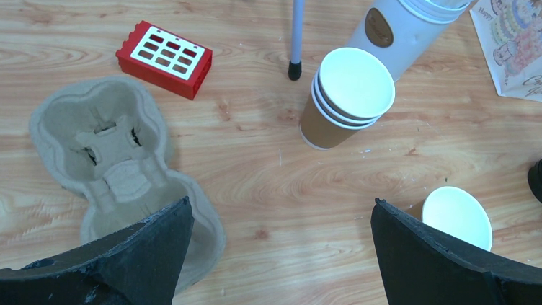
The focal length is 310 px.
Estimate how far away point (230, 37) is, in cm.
46.0
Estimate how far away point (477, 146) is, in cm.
51.3
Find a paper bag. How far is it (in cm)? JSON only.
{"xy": [527, 24], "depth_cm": 52.4}
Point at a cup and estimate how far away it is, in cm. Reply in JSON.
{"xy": [352, 97], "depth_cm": 32.7}
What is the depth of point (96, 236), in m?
0.258
